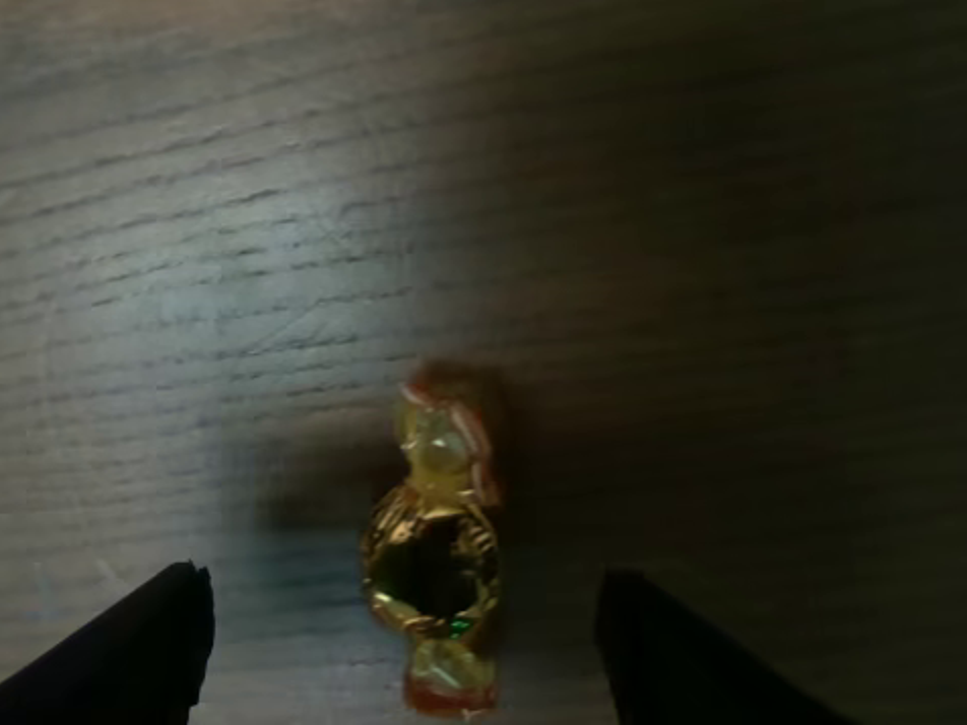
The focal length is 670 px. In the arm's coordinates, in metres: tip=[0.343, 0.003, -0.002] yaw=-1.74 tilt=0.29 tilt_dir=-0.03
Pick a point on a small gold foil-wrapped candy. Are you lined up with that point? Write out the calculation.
Small gold foil-wrapped candy: at (431, 583)
Where the gripper would land: (415, 570)
Error right in the image ≈ 0.002 m
Error up in the image ≈ -0.001 m
Image right, in the arm's axes = (cos(yaw), sin(yaw)) = (cos(-1.74), sin(-1.74)) = (-0.168, -0.986)
Image up, in the arm's axes = (-sin(yaw), cos(yaw)) = (0.986, -0.168)
Move = error right · image right + error up · image up = 0.002 · (-0.168, -0.986) + (-0.001) · (0.986, -0.168) = (-0.001, -0.002) m
New position = tip + move = (0.343, 0.003) + (-0.001, -0.002) = (0.342, 0.001) m
Distance to move = √((-0.001)² + (-0.002)²) = 0.002 m
Lined up (within 0.02 m)? 0.002 < 0.02, so yes
